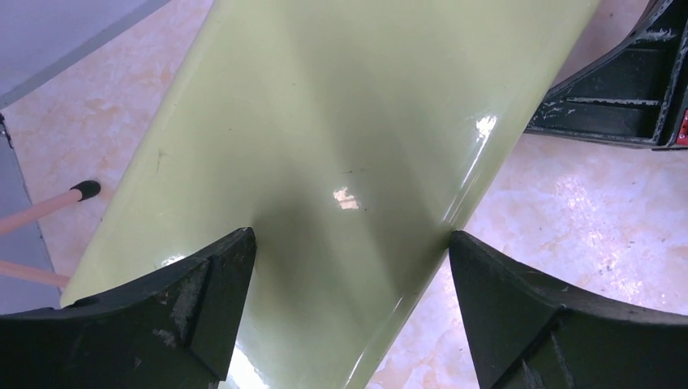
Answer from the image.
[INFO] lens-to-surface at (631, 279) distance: 287 mm.
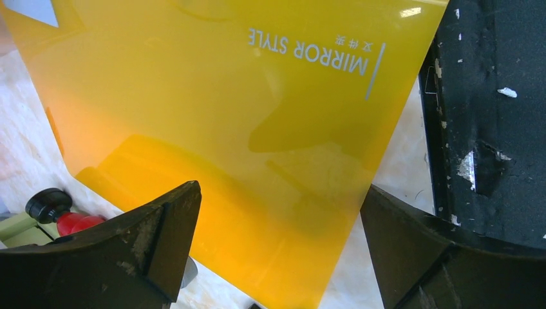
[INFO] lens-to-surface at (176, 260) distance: 117 mm.
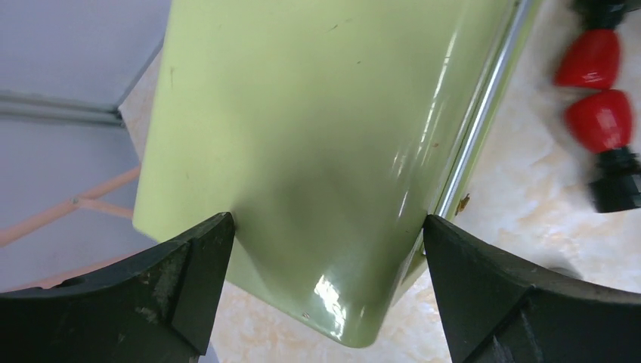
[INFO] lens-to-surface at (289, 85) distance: 137 mm.
